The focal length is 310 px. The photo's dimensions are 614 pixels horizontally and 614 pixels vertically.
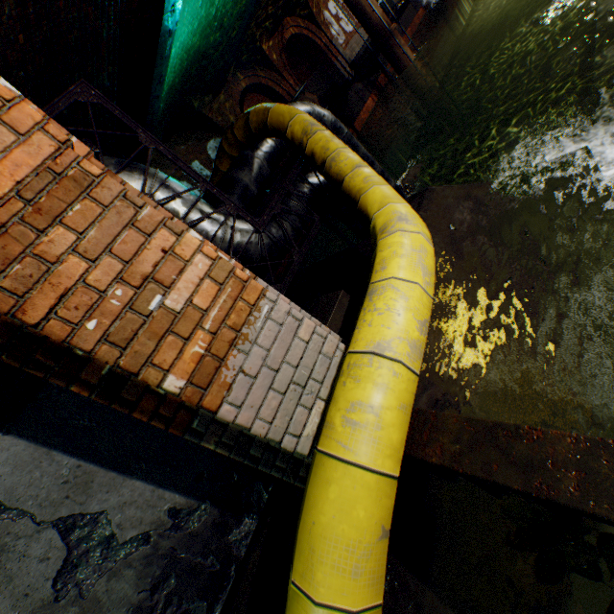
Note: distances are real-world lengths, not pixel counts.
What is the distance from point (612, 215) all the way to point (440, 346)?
1.70 meters

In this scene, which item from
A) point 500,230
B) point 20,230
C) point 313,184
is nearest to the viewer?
point 20,230

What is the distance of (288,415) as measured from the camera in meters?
1.58

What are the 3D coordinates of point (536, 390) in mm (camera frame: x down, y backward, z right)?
(491, -1797, 1345)

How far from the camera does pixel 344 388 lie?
1.52 meters

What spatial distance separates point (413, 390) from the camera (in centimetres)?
153

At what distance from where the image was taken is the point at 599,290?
1.98 metres

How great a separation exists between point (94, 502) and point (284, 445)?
3.59ft

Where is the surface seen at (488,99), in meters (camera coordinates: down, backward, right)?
(-10.54, -15.59, 9.23)

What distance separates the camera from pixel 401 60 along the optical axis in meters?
14.5

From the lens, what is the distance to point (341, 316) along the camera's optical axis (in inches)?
102

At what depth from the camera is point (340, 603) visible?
118 centimetres

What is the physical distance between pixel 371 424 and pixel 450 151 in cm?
1735

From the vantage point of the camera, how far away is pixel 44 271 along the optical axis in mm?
1134

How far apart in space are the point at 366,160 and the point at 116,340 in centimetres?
644

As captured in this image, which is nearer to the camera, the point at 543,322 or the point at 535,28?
the point at 543,322

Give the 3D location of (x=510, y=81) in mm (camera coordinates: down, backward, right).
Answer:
(-11051, -15016, 9971)

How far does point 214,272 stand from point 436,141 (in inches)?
734

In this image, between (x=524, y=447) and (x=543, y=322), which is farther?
(x=543, y=322)

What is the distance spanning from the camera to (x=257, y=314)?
157 cm

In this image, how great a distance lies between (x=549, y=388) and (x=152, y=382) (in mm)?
2095

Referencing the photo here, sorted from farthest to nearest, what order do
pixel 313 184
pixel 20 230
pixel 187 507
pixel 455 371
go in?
pixel 313 184
pixel 455 371
pixel 187 507
pixel 20 230

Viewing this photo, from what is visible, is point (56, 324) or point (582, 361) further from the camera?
point (582, 361)
